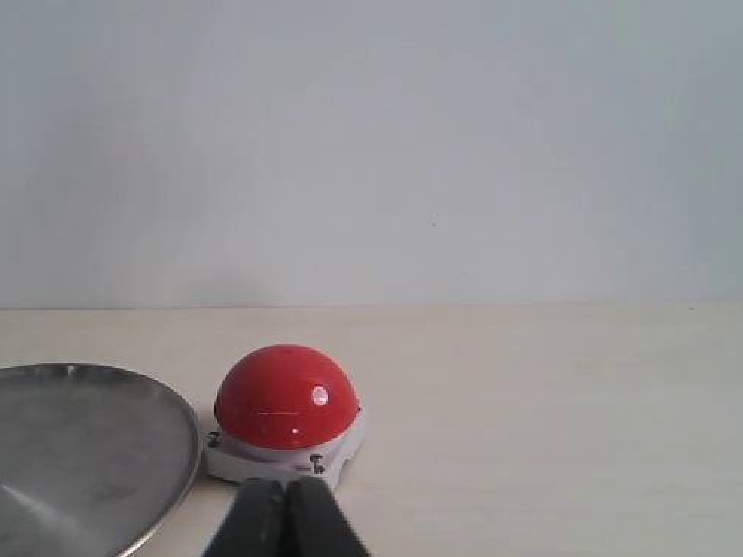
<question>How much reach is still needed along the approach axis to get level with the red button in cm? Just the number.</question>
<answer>30.6</answer>
